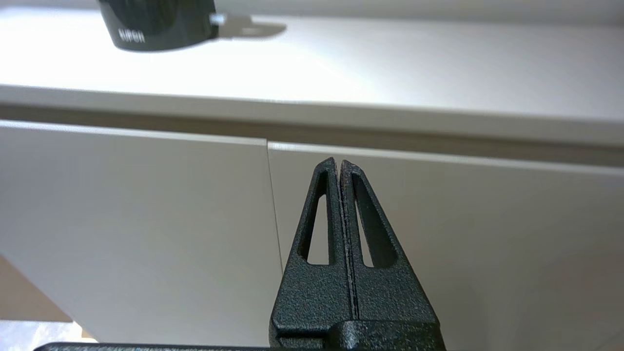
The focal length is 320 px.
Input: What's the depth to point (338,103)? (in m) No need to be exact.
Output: around 0.28 m
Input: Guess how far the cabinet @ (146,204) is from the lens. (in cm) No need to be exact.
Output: around 41 cm
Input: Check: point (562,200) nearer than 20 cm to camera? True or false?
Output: false
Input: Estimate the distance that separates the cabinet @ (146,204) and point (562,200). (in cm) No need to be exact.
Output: around 47 cm
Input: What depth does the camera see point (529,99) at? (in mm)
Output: around 286 mm
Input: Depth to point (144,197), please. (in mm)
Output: around 399 mm
